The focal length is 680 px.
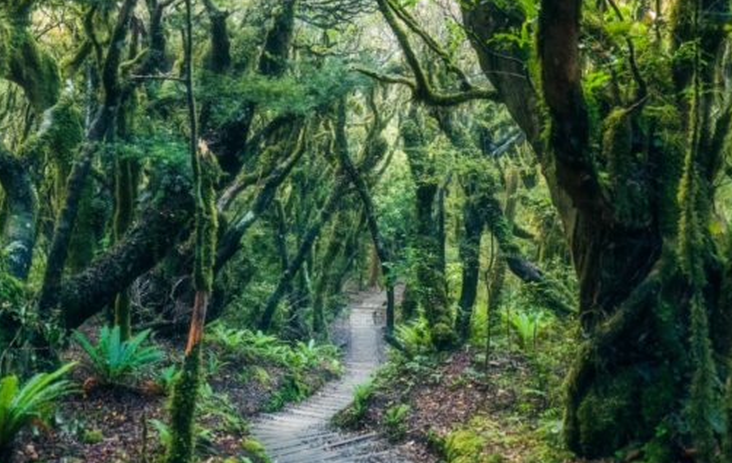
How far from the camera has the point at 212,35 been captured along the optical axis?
13.0m

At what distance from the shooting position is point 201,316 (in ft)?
22.2

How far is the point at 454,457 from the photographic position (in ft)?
29.3

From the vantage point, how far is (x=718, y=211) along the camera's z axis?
7394mm

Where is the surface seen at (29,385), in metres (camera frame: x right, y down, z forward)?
(-3.15, 1.44, 6.40)

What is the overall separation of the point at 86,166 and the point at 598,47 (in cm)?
645

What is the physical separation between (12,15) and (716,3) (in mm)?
11018

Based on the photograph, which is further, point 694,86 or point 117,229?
point 117,229

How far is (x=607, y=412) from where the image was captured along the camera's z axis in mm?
6487

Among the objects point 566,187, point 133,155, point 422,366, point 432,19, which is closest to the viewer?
point 566,187

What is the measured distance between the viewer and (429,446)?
33.9ft

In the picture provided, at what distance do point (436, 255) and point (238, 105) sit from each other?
5830mm

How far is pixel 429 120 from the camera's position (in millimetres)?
20236

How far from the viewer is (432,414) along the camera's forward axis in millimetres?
11395

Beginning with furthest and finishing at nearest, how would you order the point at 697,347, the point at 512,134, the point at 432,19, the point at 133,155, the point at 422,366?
the point at 432,19
the point at 512,134
the point at 422,366
the point at 133,155
the point at 697,347

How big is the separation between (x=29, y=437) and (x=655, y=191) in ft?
22.6

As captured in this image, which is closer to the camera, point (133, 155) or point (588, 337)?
point (588, 337)

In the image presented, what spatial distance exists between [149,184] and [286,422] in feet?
18.0

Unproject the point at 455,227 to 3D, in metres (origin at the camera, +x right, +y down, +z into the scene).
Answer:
(3.63, -0.15, 27.67)

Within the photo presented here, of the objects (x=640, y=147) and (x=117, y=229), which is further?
(x=117, y=229)

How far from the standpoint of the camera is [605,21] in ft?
22.0

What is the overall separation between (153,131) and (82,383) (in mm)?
4590

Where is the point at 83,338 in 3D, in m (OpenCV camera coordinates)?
(-3.99, 1.51, 9.66)
